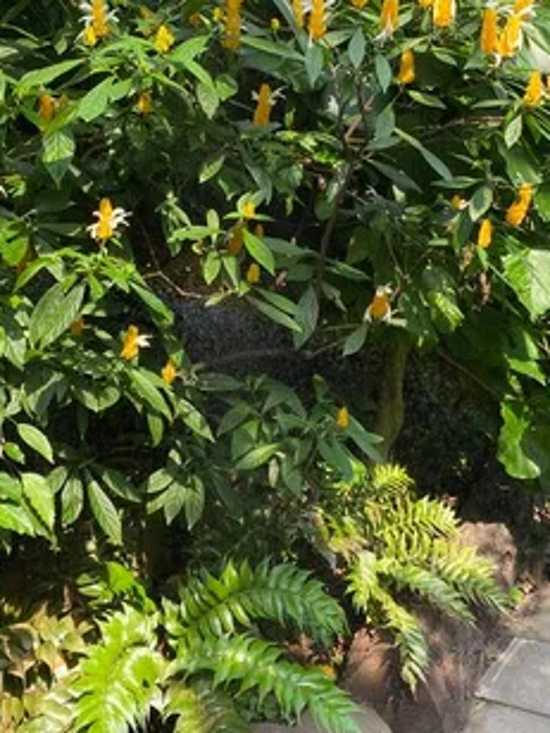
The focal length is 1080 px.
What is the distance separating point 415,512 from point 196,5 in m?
1.87

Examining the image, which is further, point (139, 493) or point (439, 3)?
point (139, 493)

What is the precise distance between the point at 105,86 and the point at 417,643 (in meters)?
1.72

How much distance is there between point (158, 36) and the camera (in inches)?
75.2

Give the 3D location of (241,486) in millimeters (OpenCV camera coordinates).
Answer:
(-86, 301, 2791)

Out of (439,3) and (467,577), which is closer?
(439,3)

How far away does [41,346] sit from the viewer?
6.57 ft

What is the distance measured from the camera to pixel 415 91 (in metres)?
2.20

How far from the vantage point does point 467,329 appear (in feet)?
10.2

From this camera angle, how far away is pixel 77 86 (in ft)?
7.03

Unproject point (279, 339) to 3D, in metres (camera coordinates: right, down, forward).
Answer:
(0.01, -0.08, 3.10)

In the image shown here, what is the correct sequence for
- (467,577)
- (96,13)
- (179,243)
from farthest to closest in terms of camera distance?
(467,577)
(179,243)
(96,13)

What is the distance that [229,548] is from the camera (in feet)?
9.19

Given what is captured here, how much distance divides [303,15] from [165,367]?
0.77 meters

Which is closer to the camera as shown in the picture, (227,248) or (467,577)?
(227,248)

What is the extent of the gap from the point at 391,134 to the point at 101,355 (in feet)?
2.40

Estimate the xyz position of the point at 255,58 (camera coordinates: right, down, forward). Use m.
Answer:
(-0.04, -0.62, 2.12)

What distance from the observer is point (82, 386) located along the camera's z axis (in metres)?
2.12

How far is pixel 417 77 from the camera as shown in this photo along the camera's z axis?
87.6 inches

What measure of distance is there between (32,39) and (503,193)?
112 centimetres

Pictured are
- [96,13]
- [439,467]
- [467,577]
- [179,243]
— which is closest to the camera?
[96,13]

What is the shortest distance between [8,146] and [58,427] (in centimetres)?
72

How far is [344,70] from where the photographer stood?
212cm
